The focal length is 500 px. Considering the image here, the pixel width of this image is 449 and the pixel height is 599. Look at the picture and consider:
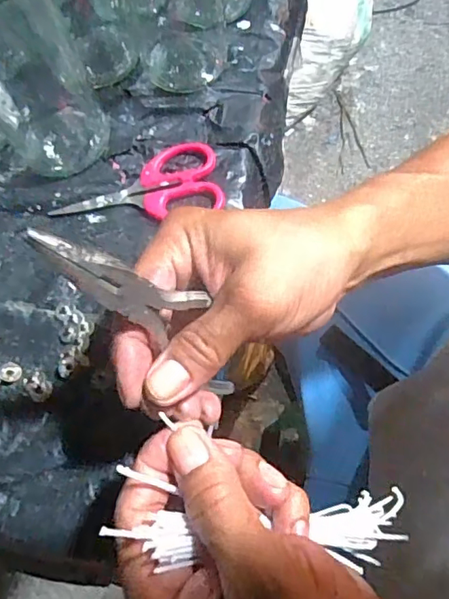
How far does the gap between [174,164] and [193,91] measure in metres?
0.068

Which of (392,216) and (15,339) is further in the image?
(15,339)

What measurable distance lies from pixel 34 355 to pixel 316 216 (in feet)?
0.601

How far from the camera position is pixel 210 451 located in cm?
22.0

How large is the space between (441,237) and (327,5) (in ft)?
3.165

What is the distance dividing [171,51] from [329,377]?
348 millimetres

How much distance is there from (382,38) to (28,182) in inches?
51.83

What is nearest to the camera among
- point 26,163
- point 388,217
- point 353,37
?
point 388,217

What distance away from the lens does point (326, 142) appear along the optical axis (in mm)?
1217

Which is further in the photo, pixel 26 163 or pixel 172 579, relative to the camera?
pixel 26 163

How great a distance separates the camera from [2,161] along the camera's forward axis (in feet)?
1.182

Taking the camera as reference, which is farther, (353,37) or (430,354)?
(353,37)

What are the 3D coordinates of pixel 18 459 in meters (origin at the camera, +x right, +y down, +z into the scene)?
(-0.109, 0.078, 0.287)

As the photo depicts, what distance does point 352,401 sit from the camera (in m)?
0.514

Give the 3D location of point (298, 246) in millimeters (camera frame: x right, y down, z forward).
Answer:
(35, -29, 233)

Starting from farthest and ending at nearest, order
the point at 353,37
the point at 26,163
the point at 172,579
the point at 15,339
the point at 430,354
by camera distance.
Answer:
the point at 353,37 → the point at 430,354 → the point at 26,163 → the point at 15,339 → the point at 172,579

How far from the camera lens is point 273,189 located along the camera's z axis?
1.171 ft

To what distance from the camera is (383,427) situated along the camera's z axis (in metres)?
0.397

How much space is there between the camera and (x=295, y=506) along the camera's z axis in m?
0.245

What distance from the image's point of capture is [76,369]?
30.2 cm

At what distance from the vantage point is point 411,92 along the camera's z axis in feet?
4.109

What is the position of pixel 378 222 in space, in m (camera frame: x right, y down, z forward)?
(0.085, -0.047, 0.269)
